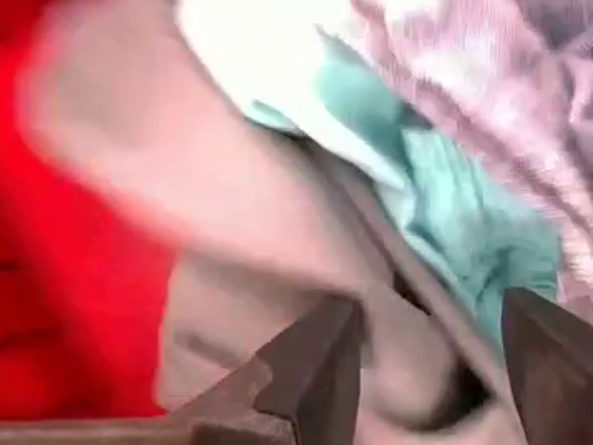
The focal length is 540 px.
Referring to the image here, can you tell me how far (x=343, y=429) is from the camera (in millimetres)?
84

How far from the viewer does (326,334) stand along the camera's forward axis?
83 millimetres

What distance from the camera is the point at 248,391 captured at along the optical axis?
0.220 feet

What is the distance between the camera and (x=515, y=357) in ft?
0.300

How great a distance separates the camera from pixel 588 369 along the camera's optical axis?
65 mm

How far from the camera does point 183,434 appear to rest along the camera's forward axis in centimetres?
3.7

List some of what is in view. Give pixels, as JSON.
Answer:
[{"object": "striped cloth", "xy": [543, 100]}]

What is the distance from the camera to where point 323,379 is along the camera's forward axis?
71 mm

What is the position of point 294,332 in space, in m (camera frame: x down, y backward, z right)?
(0.017, -0.085, 0.000)

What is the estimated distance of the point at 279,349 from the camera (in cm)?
7.9

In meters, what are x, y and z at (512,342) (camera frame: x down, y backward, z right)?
(0.022, -0.094, 0.039)

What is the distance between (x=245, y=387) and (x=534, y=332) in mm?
47
